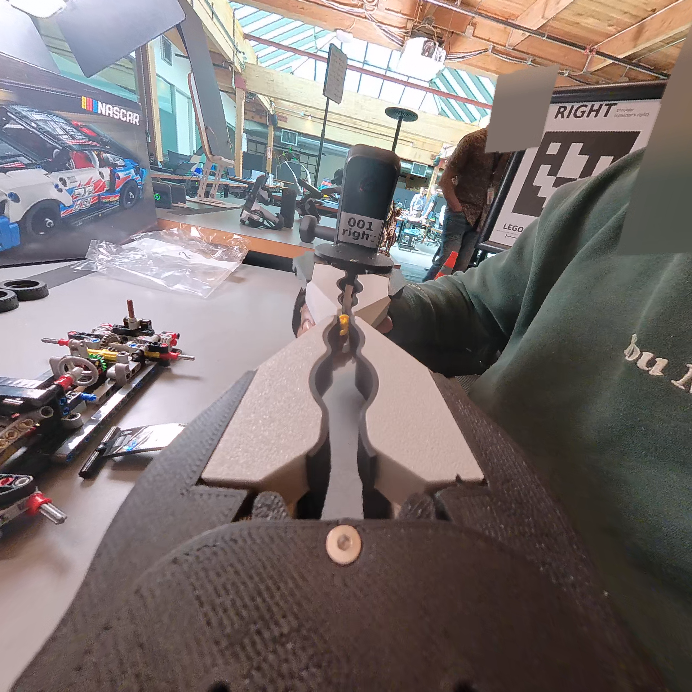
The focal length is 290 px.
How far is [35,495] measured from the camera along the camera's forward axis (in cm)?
15.5

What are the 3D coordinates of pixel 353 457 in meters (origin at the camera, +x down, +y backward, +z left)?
(0.094, -0.245, -0.006)

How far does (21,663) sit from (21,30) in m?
0.763

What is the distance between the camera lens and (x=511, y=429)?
267mm

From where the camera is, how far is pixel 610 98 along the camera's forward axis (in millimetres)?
503

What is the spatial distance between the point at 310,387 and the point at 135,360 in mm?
257

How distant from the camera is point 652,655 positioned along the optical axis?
160mm

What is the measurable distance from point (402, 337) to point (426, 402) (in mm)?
305

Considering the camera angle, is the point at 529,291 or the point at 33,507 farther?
the point at 529,291

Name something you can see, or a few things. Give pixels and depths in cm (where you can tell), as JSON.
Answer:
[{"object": "empty clear bag", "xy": [164, 258]}, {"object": "partly built car chassis", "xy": [93, 374], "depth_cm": 20.3}, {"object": "grey table", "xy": [232, 318], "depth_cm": 42.9}, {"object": "small yellow lego connector", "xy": [343, 323], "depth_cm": 13.1}]

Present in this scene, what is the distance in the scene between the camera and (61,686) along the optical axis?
37 millimetres

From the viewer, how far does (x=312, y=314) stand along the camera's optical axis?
0.189 meters

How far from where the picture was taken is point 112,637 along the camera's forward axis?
0.040 m

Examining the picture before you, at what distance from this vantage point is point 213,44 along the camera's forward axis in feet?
15.368

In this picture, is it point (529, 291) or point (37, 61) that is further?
point (37, 61)

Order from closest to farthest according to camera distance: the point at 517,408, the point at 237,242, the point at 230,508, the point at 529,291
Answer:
the point at 230,508, the point at 517,408, the point at 529,291, the point at 237,242

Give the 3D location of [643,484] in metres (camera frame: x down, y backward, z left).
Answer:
(0.085, -0.177, -0.181)

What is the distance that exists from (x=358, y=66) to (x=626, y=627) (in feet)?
22.641
